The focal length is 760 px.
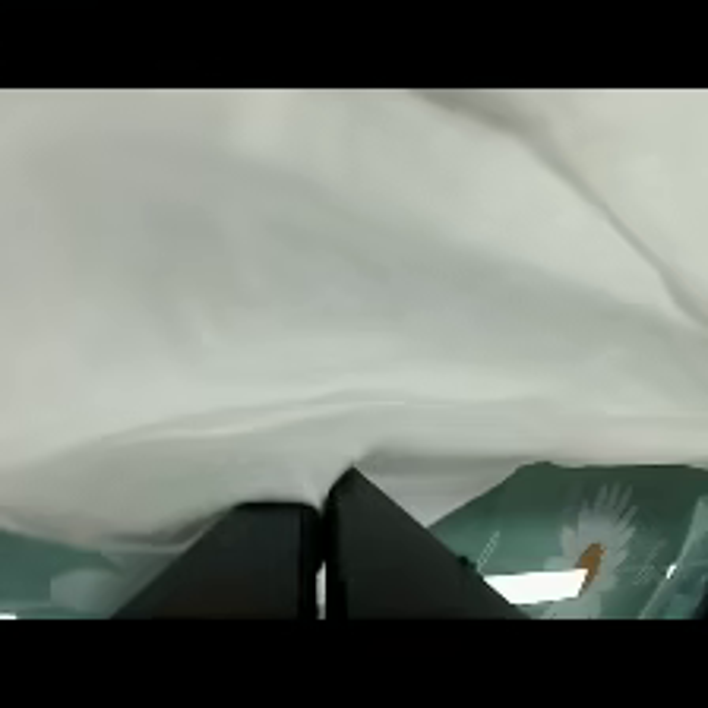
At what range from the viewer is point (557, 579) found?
464mm

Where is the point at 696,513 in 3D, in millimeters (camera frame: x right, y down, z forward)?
(293, 118, 607)

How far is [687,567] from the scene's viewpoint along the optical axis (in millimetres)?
636

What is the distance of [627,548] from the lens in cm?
53.0

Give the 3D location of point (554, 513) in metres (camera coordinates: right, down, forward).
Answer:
(0.129, 0.085, 0.435)

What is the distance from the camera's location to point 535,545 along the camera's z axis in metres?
0.43

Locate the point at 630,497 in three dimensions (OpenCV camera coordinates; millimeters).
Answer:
(200, 88, 505)

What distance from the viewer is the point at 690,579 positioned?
655 millimetres

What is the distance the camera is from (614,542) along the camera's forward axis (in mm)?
510

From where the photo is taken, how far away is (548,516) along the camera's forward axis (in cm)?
43.0

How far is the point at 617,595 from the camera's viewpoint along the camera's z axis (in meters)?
0.55

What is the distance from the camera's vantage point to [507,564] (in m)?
0.41
